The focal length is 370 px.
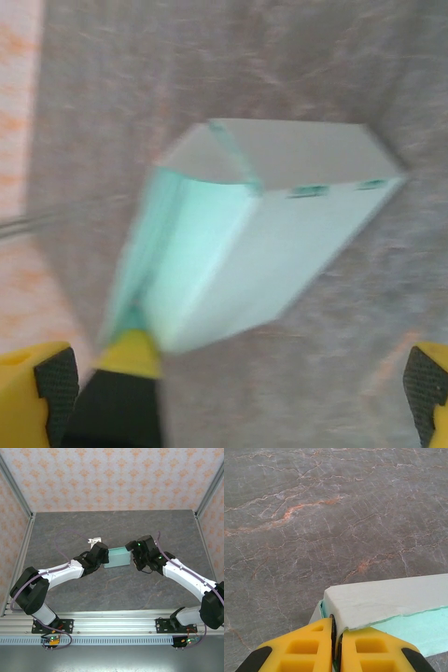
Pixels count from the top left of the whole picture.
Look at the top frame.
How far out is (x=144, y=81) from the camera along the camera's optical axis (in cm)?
33.7

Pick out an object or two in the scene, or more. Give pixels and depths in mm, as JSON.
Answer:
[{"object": "box", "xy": [254, 233], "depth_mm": 161}]

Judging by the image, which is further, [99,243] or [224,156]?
[99,243]

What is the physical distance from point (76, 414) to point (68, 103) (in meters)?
0.393

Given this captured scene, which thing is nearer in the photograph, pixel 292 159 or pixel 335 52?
pixel 292 159

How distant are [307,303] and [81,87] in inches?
13.91

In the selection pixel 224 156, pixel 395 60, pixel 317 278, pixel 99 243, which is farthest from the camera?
pixel 99 243

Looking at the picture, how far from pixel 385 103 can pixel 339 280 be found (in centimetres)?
11.4

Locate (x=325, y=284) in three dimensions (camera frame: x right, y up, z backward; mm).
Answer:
(70, -42, -249)

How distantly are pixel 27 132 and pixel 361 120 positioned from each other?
57.2 centimetres

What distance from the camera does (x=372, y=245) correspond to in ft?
0.708

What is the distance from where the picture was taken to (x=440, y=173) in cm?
17.9

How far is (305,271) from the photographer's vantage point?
0.768 ft

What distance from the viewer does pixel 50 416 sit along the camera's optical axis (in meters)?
0.084

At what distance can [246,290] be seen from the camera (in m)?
0.210

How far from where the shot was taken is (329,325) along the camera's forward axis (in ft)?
0.839

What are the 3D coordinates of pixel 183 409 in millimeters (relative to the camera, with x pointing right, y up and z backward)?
(-51, -232, -459)

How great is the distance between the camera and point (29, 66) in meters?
0.513
